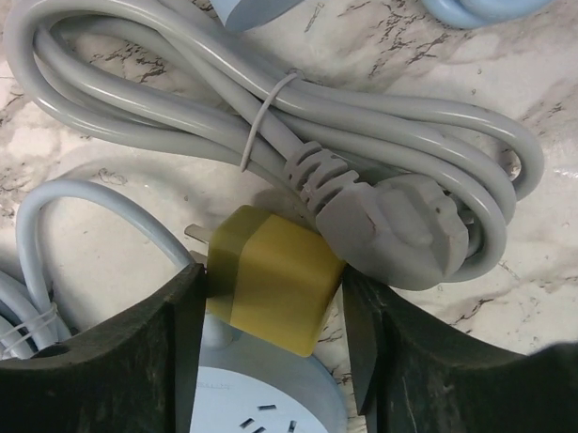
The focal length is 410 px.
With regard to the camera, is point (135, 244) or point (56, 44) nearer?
point (56, 44)

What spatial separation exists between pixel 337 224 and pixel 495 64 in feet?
0.241

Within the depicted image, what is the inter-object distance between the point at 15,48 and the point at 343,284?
12.4cm

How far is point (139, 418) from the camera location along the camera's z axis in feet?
0.259

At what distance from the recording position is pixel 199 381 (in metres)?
0.164

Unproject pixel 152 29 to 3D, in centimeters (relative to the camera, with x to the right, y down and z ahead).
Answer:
(-4.1, -5.7, 12.4)

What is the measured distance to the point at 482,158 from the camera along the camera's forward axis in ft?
0.378

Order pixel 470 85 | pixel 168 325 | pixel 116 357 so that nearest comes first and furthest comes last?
pixel 116 357, pixel 168 325, pixel 470 85

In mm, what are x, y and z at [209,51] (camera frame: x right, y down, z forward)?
(-23, -48, 118)

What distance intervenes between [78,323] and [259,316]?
0.377ft

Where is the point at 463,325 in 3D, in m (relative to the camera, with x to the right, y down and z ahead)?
(0.072, 0.045, 0.165)

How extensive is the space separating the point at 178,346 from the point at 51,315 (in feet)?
0.381

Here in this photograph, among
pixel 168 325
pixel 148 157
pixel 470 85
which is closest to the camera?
pixel 168 325

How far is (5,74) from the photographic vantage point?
0.516ft

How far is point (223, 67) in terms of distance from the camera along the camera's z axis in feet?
0.393

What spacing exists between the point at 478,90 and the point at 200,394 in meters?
0.154

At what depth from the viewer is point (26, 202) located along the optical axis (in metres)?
0.162

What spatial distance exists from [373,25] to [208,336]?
0.430 ft

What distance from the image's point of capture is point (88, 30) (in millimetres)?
125

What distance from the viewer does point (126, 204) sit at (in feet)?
0.481

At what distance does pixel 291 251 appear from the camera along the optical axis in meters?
0.133

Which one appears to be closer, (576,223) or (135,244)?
(576,223)

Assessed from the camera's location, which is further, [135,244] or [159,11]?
[135,244]
